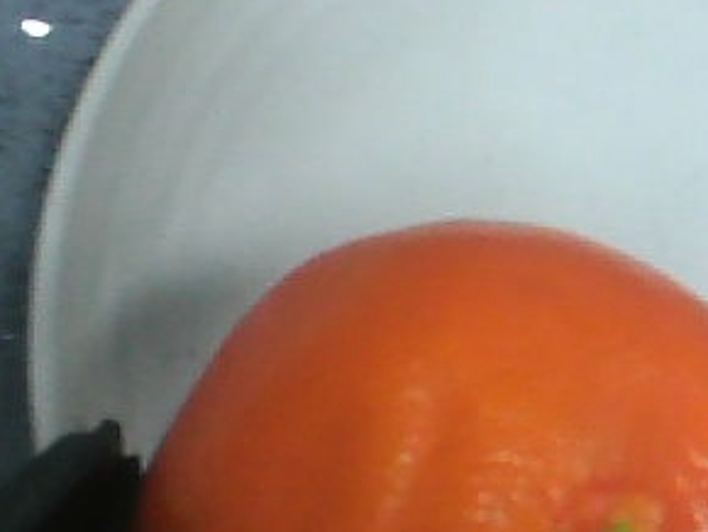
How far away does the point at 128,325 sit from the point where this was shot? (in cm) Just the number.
20.1
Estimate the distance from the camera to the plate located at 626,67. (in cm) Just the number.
22.7
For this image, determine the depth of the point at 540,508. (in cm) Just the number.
8.8
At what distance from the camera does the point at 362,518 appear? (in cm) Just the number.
8.9
